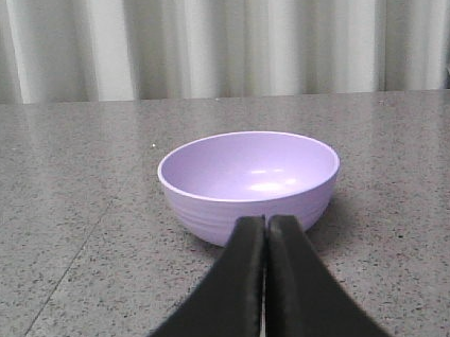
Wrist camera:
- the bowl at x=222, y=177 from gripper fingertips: 32 cm.
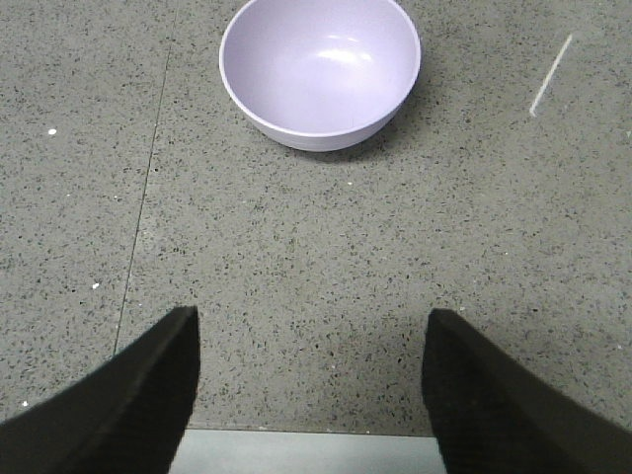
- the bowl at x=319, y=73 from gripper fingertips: 29 cm.
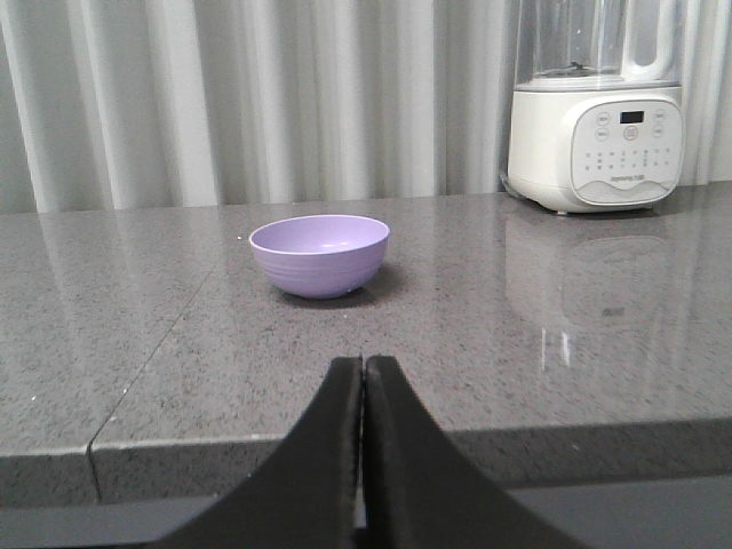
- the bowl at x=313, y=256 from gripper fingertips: 36 cm.
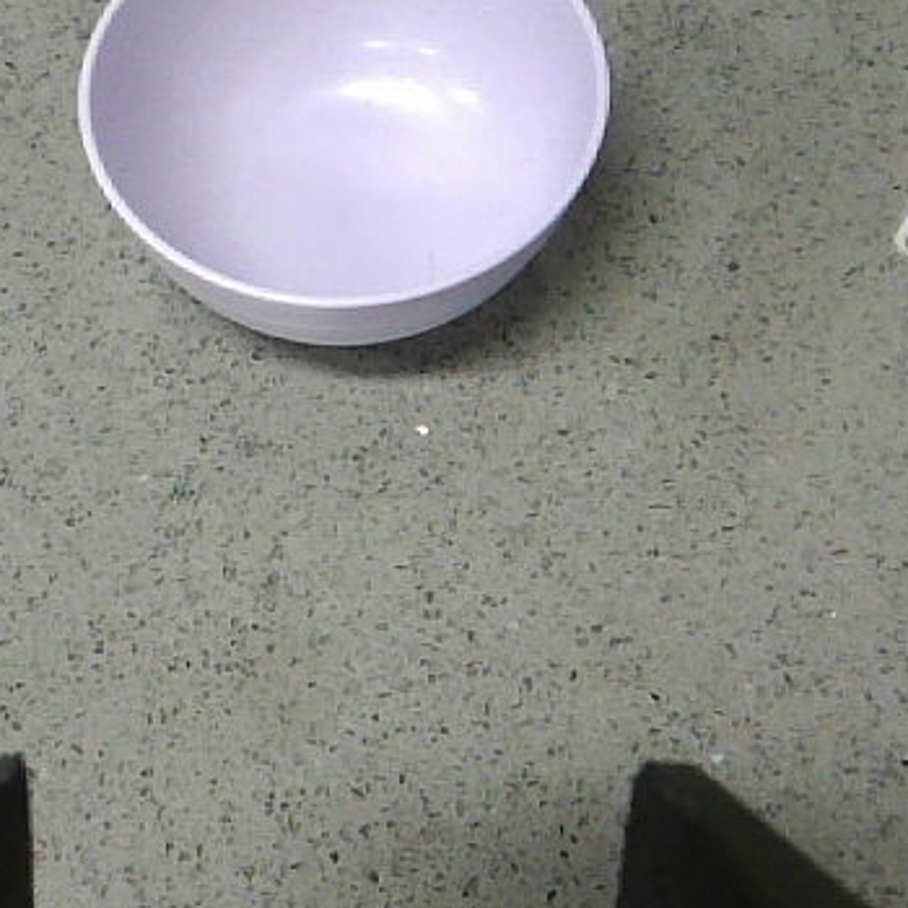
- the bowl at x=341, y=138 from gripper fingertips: 29 cm.
